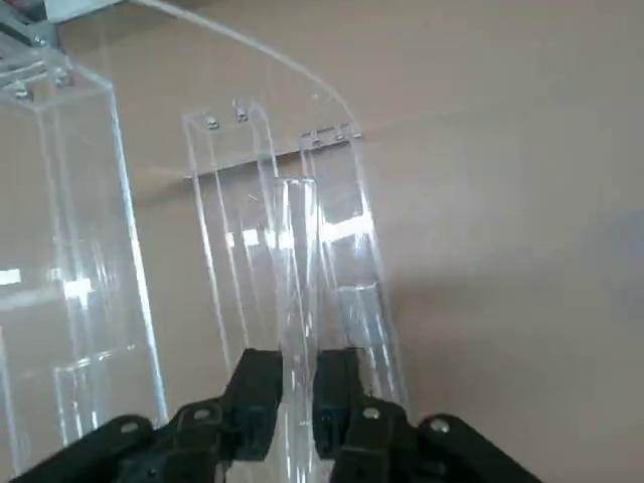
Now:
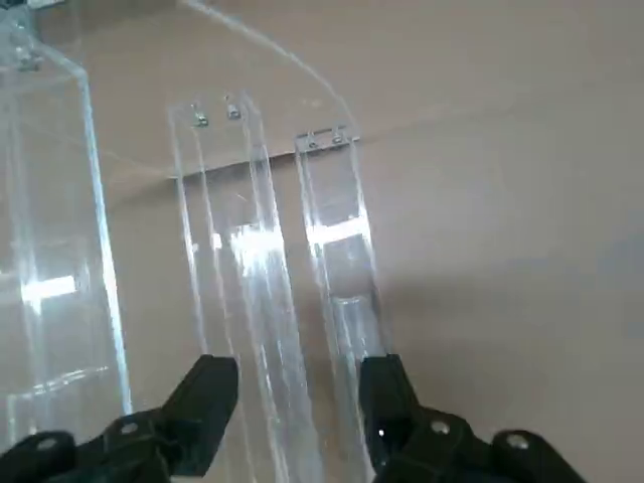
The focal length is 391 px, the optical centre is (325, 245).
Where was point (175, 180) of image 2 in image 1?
[191, 180]
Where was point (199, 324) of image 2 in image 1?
[216, 315]
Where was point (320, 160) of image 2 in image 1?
[325, 156]
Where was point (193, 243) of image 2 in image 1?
[210, 238]
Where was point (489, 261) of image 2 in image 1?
[489, 252]
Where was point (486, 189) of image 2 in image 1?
[486, 183]
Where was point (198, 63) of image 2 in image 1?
[209, 69]
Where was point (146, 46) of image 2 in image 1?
[161, 55]
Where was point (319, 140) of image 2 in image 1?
[323, 138]
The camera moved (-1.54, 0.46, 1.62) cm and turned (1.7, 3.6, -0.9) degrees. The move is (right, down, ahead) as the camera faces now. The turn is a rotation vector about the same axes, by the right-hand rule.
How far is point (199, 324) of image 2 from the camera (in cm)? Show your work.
Match in image 1: (216, 315)
Lens distortion: small
Corrected for the turn = (216, 315) rotated by (-1.7, -3.6, 0.9) degrees = (187, 327)
Parallax in x = 187 - 199 = -12 px
Pixels from centre = 187 - 325 = -138 px
Depth = (focal length * move right - pixels from centre * move ahead) / parallax = (391 * (-1.54) - (-138) * 1.62) / (-12) = (-602.14 - (-223.56)) / (-12) = -378.58 / (-12) = 31.5 cm
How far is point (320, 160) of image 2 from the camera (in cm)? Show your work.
Match in image 1: (325, 156)
Lens distortion: small
Corrected for the turn = (325, 156) rotated by (-1.7, -3.6, 0.9) degrees = (302, 168)
Parallax in x = 302 - 320 = -18 px
Pixels from centre = 302 - 325 = -23 px
Depth = (focal length * move right - pixels from centre * move ahead) / parallax = (391 * (-1.54) - (-23) * 1.62) / (-18) = (-602.14 - (-37.26)) / (-18) = -564.88 / (-18) = 31.4 cm
